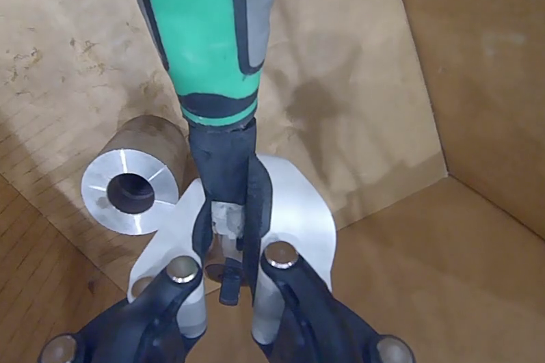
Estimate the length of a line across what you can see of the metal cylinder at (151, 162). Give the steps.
True size ≈ 5.9 cm
Endpoints: (100, 224), (179, 129)
Apparent size = √((179 - 100)² + (224 - 129)²) = 124 px
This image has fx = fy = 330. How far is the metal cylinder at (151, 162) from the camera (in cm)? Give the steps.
Distance = focal length × true size / apparent size = 330 × 5.9 / 124 = 15.7 cm
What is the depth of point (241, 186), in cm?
10.6
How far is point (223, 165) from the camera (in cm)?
9.7
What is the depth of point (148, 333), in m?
0.072
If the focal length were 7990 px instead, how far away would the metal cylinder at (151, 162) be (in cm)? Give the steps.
Distance = focal length × true size / apparent size = 7990 × 5.9 / 124 = 380.2 cm
